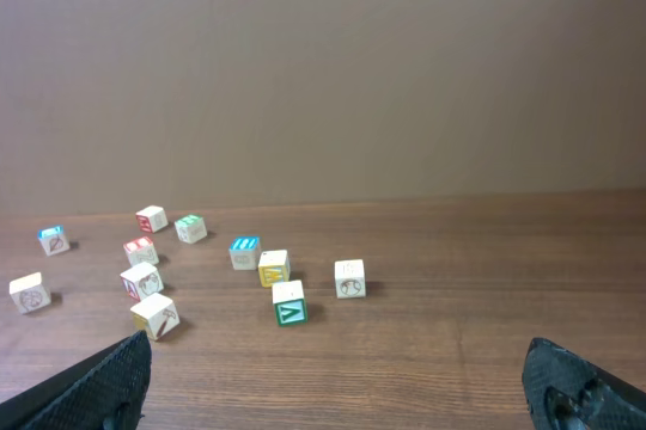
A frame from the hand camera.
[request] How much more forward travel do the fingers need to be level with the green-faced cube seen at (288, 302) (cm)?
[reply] around 22.9 cm
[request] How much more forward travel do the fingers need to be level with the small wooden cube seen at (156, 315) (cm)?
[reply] around 22.1 cm
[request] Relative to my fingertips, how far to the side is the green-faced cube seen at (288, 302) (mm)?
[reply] left by 48 mm
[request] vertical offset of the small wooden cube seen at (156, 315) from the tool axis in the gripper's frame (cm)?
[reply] down by 17.0 cm
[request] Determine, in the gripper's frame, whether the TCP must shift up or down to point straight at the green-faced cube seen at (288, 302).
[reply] down
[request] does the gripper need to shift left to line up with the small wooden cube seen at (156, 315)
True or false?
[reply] true
